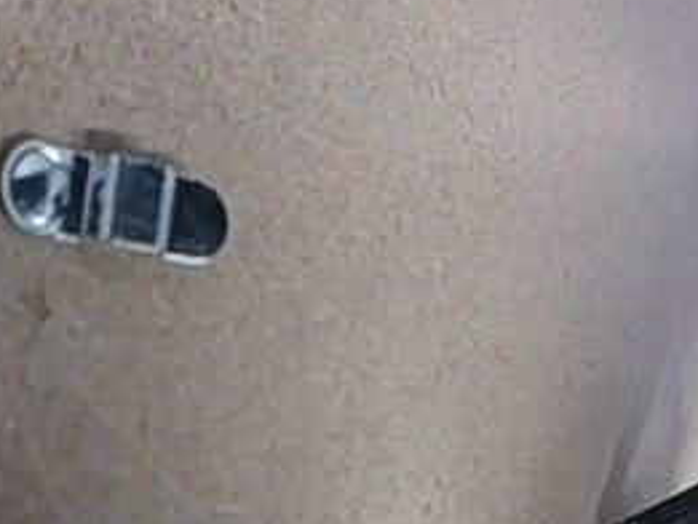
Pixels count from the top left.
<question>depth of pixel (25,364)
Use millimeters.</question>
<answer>Roughly 87mm from the viewpoint.</answer>
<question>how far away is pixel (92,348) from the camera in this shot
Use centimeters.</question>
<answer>9.4cm from the camera.</answer>
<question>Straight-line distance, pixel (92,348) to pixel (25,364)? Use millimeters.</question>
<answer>About 9mm.</answer>
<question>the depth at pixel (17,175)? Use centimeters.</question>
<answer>Around 8.6cm.</answer>
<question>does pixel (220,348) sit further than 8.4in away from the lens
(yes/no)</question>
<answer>no</answer>
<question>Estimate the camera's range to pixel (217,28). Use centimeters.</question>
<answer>Estimated at 11.1cm.</answer>
